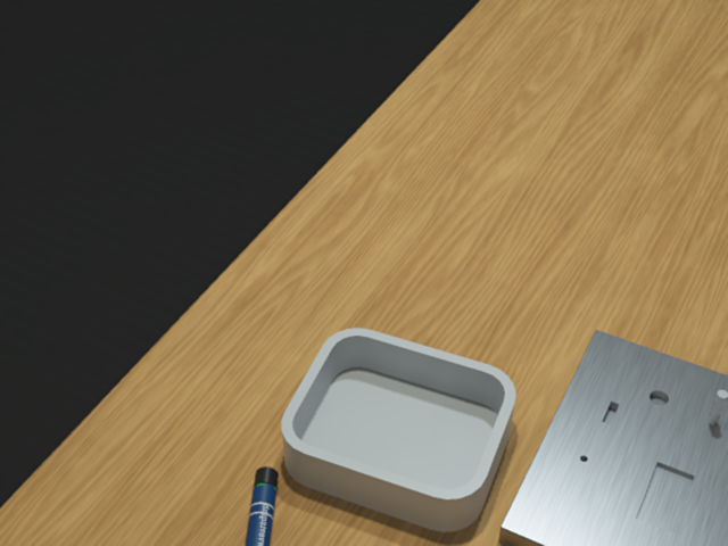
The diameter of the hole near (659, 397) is 1.2cm.
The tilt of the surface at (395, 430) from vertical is 90°.
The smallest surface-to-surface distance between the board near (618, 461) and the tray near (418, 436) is 1.6cm.
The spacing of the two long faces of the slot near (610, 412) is 0.6cm.
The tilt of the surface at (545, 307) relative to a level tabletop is 0°.
